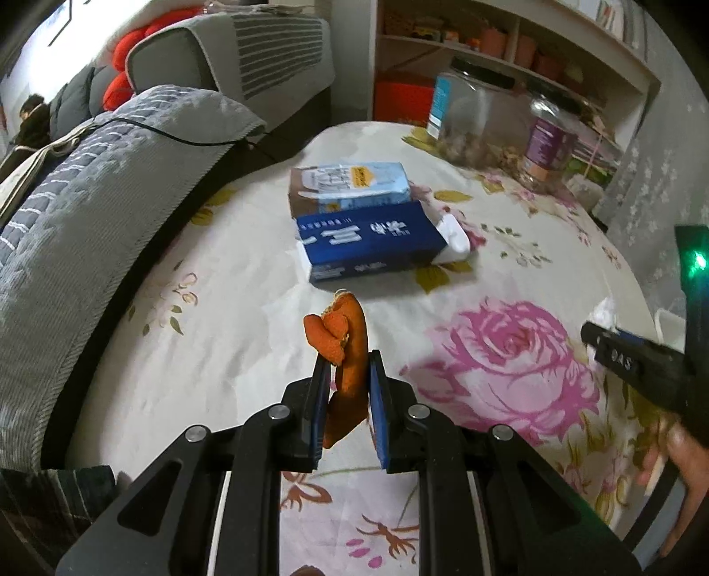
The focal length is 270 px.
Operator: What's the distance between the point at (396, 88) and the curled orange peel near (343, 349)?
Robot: 87.2 cm
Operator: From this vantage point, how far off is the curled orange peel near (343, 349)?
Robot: 10.4 cm
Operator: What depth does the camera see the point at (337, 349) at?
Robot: 10.2 cm
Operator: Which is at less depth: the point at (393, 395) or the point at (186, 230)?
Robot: the point at (393, 395)
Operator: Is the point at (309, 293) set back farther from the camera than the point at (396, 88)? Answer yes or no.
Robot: no
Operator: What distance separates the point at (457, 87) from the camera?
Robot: 25.9 cm
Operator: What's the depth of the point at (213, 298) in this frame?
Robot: 20.6 cm
